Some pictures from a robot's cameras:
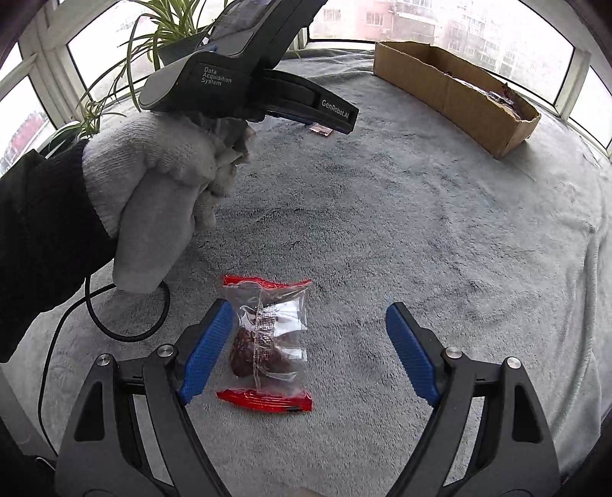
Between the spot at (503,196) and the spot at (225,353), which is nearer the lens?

the spot at (225,353)

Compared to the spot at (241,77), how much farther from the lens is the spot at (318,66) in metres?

0.251 metres

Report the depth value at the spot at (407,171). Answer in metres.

0.193 metres

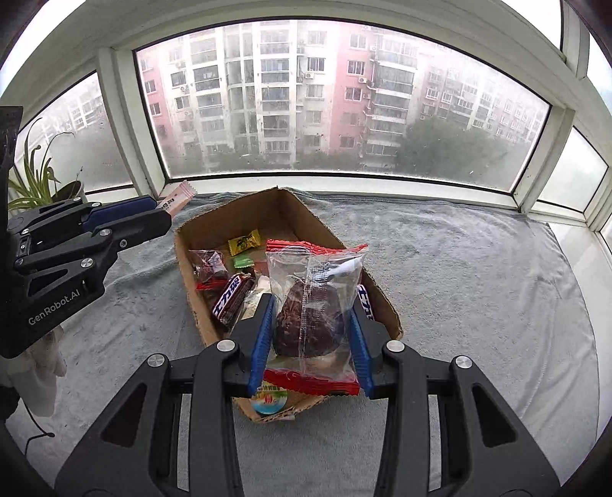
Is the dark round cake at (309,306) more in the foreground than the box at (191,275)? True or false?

true

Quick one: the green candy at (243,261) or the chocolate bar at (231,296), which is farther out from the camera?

the green candy

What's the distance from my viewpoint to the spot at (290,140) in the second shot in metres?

0.371 metres

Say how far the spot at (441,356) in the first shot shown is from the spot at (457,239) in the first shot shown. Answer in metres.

0.120 metres

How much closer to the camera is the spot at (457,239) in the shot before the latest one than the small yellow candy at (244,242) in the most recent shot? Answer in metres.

0.162 metres

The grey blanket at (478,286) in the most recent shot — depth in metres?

0.291 metres

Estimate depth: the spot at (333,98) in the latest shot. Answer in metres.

0.316 metres

